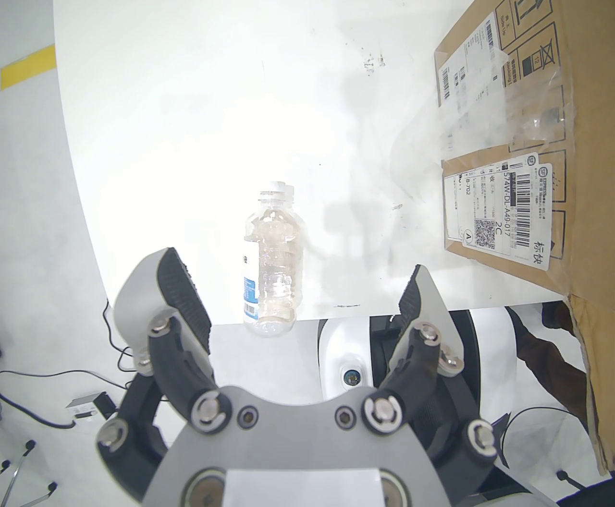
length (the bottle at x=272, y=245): 7.4 in.
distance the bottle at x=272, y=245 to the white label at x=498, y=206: 8.8 in.
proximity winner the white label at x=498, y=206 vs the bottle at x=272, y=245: The white label.
